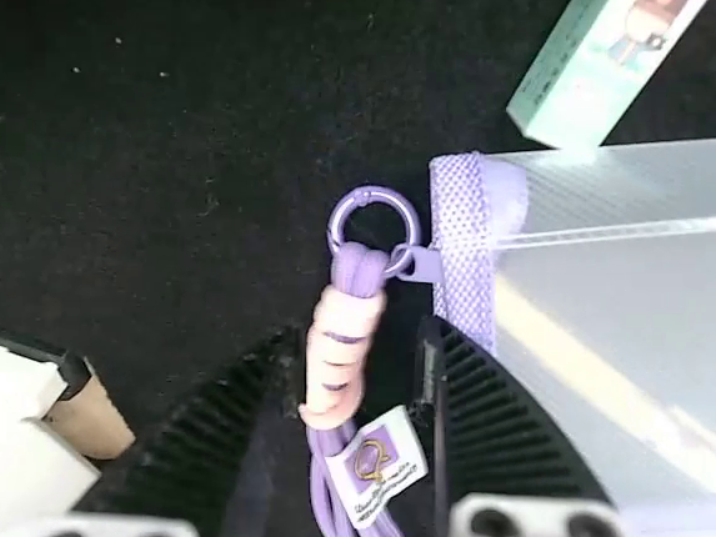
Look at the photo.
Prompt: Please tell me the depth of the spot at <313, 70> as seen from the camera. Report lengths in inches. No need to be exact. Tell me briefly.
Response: Depth: 5 inches.

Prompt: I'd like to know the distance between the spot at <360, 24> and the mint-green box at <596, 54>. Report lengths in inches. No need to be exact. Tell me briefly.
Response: Estimated: 2 inches.

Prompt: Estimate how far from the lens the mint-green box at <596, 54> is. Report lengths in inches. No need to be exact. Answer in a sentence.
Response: It's about 5 inches away.

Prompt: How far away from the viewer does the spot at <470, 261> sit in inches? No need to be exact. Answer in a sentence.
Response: The camera is 5 inches from the spot at <470, 261>.

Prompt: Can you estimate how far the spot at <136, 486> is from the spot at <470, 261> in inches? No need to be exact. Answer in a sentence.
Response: It comes to 3 inches.

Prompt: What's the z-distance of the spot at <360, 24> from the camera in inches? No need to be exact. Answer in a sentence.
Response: Its depth is about 5 inches.

